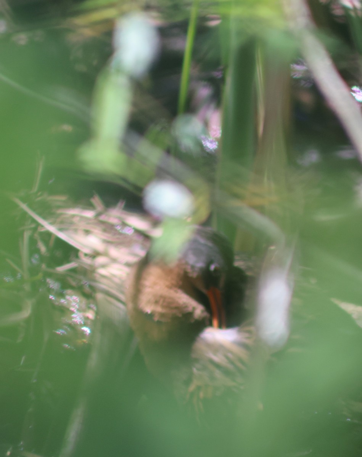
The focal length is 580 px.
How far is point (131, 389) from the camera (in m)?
0.59
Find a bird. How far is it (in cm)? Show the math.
Position in the image: (192, 318)
Edges: (195, 228), (203, 409)
Size in the image = sqrt((203 - 195)**2 + (409 - 228)**2) = 181 px
Real size ~ 19.0 cm
Distance from the camera = focal length * real size / size in the image = 580 * 19.0 / 181 = 60.9 cm
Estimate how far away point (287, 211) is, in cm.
56.9
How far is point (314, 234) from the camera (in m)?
0.56
